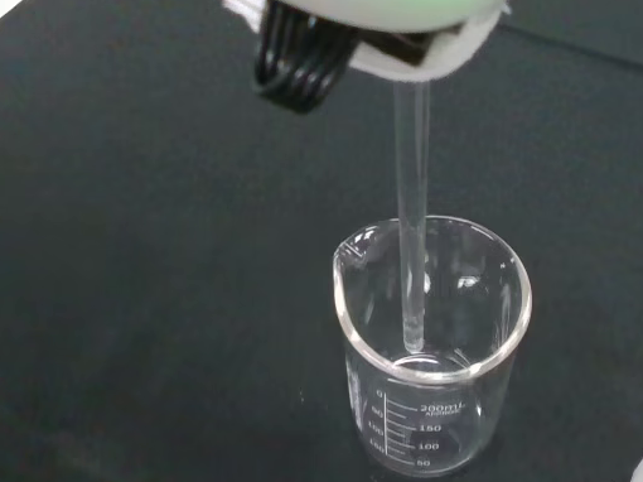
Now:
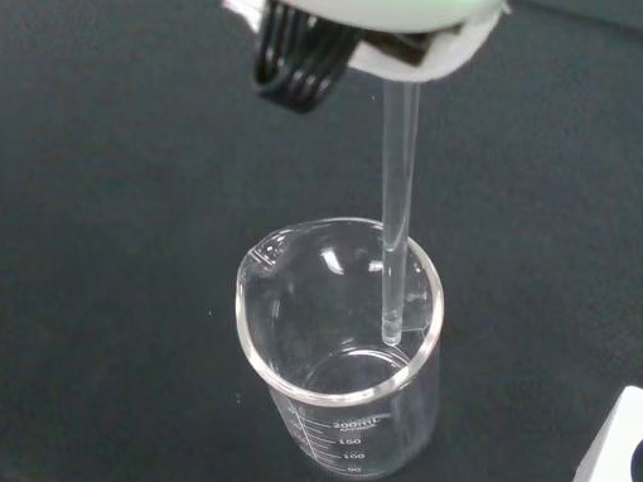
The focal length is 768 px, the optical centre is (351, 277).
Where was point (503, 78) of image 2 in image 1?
[548, 113]
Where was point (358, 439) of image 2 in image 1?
[439, 426]
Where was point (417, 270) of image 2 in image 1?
[502, 266]
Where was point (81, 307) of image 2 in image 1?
[147, 307]
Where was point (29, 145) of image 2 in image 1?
[95, 156]
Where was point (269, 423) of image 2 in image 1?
[333, 421]
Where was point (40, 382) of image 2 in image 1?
[109, 376]
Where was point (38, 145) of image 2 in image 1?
[104, 157]
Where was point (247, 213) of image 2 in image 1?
[307, 226]
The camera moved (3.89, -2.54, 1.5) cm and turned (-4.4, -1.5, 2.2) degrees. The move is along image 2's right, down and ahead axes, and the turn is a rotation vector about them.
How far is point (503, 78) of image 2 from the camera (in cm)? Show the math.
Same point in image 1: (548, 113)
Lens distortion: small
With the camera's turn undone = (548, 113) rotated by (4.4, 1.5, -2.2) degrees = (566, 41)
Disparity in x = 566 − 503 = 63 px
Pixels from centre = 566 − 351 = 215 px
Depth = (focal length × move right − pixels from centre × move ahead) ÷ disparity = (768 × 3.89 − 215 × 1.5) ÷ 63 = (2987.52 − 322.5) ÷ 63 = 2665.02 ÷ 63 = 42.3 cm
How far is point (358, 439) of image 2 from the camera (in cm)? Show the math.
Same point in image 1: (439, 426)
Lens distortion: small
With the camera's turn undone = (439, 426) rotated by (4.4, 1.5, -2.2) degrees = (463, 362)
Disparity in x = 463 − 358 = 105 px
Pixels from centre = 463 − 351 = 112 px
Depth = (focal length × move right − pixels from centre × move ahead) ÷ disparity = (768 × 3.89 − 112 × 1.5) ÷ 105 = (2987.52 − 168) ÷ 105 = 2819.52 ÷ 105 = 26.9 cm
